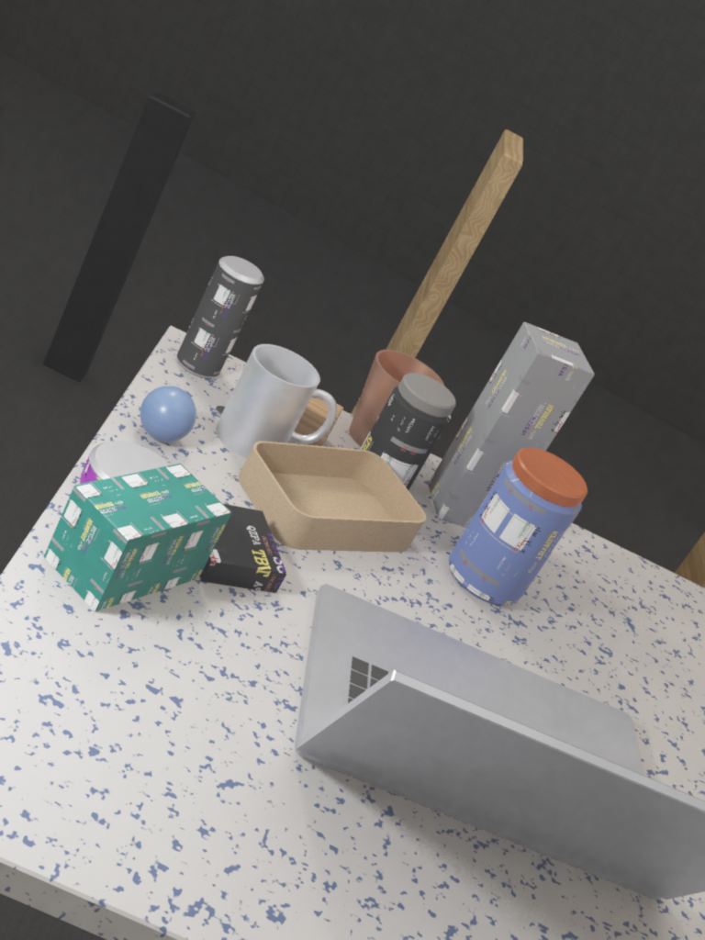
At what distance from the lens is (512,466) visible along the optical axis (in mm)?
1302

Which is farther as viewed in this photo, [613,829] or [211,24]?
[211,24]

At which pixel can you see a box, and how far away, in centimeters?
[245,553], 116.9 centimeters

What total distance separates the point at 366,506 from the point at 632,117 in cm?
320.4

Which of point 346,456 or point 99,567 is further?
point 346,456

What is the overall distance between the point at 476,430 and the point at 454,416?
2.432 meters

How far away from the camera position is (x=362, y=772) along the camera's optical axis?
101.8cm

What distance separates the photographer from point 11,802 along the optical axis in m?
0.858

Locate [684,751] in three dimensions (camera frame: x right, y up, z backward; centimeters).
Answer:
(32.9, -27.9, -128.2)

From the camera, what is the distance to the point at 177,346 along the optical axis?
1.495 meters

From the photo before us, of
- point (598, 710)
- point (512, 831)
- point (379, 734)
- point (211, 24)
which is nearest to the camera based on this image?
point (379, 734)

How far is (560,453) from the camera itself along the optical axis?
3.974m

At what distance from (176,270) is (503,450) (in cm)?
254.7

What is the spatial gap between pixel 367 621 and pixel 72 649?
29.9cm

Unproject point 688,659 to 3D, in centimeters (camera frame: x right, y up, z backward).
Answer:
(37.5, -21.1, -143.9)

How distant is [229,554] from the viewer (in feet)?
3.795

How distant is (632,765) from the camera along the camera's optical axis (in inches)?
47.21

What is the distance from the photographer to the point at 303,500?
52.59 inches
